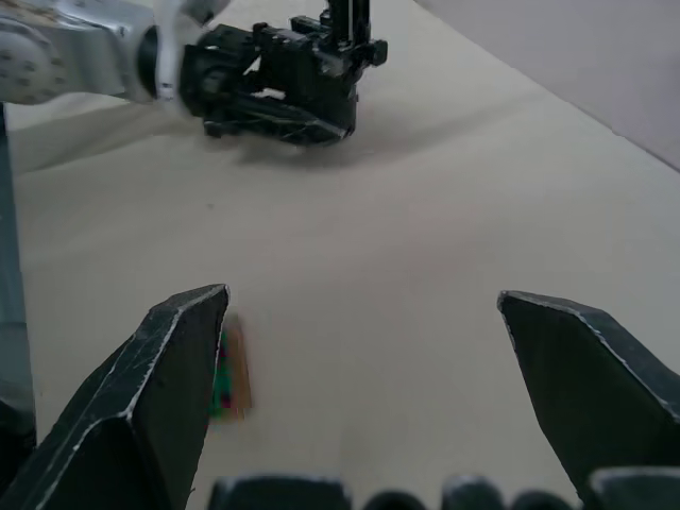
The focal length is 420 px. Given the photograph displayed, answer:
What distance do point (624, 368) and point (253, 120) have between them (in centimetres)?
23.3

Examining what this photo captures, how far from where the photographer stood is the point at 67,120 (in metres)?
0.32

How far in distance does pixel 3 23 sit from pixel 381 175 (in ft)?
0.79

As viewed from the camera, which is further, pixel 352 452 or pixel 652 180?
pixel 652 180

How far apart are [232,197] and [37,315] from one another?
4.71 inches

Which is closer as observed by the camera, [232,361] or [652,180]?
[232,361]

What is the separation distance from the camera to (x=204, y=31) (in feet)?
0.83

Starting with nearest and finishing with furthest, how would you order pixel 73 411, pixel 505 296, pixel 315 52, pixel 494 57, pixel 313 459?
pixel 73 411 → pixel 505 296 → pixel 313 459 → pixel 315 52 → pixel 494 57

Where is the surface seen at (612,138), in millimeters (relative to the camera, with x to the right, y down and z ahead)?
(184, -76, 284)

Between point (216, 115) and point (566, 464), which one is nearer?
point (566, 464)

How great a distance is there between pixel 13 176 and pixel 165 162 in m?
0.10

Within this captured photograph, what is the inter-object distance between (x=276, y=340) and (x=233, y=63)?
16.4 centimetres

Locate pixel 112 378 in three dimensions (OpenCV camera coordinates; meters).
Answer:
(-0.034, 0.019, 0.061)

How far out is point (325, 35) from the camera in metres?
0.23

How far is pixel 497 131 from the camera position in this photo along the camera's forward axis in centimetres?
29.2

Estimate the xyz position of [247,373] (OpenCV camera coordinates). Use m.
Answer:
(-0.043, 0.055, 0.184)

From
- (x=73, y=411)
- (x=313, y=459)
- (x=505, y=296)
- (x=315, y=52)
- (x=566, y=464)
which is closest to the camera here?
(x=73, y=411)

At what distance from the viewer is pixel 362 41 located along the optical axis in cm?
23.2

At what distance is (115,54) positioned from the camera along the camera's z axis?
26.3 cm

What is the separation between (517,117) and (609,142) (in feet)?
0.20

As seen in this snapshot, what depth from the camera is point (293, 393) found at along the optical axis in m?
0.18

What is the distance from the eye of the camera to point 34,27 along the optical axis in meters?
0.25

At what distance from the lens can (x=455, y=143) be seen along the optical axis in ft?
0.93
